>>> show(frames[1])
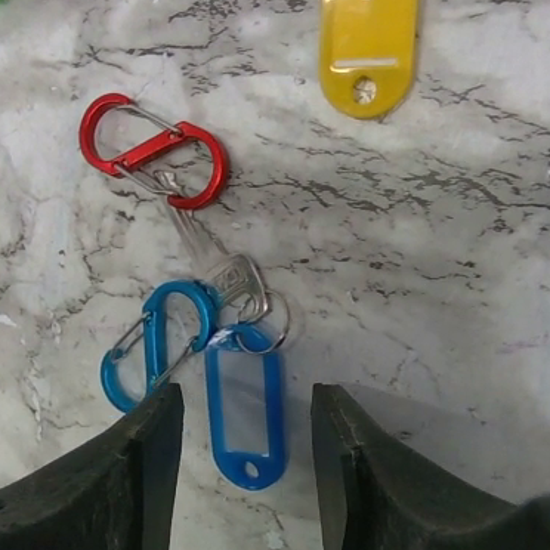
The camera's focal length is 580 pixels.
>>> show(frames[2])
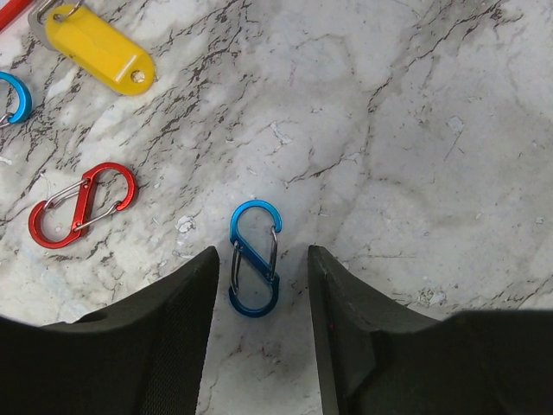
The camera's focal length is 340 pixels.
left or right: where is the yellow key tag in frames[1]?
right
